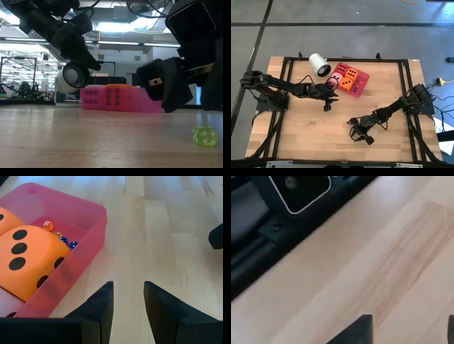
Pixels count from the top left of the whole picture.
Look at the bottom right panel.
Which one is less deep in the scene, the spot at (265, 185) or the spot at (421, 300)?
spot at (421, 300)
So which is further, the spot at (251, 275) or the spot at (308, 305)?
spot at (251, 275)
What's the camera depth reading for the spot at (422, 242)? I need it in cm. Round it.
17
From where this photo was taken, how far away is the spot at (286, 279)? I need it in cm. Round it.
18
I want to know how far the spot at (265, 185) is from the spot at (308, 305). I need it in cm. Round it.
9
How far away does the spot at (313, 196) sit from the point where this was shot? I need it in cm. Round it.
21
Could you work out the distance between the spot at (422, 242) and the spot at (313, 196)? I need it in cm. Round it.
9
